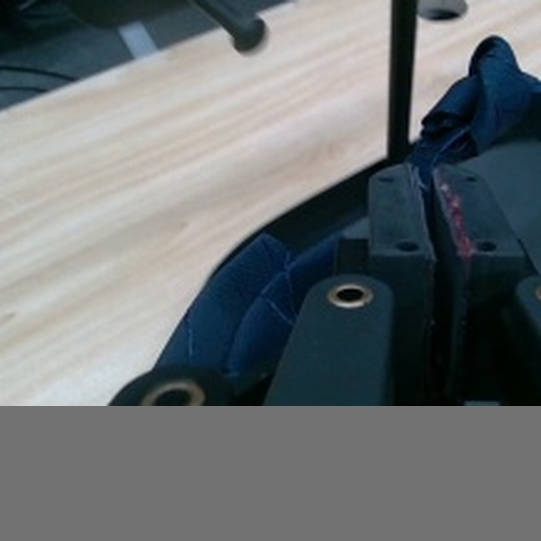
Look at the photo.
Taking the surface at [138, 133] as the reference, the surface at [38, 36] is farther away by 128.5 cm.
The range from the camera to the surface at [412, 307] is 7.9 cm.
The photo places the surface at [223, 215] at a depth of 33.6 cm.
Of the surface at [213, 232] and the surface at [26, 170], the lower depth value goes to the surface at [213, 232].
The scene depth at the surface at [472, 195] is 9.2 cm.
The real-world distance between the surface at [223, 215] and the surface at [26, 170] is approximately 14.0 cm.
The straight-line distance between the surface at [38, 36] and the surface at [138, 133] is 147.0 cm.
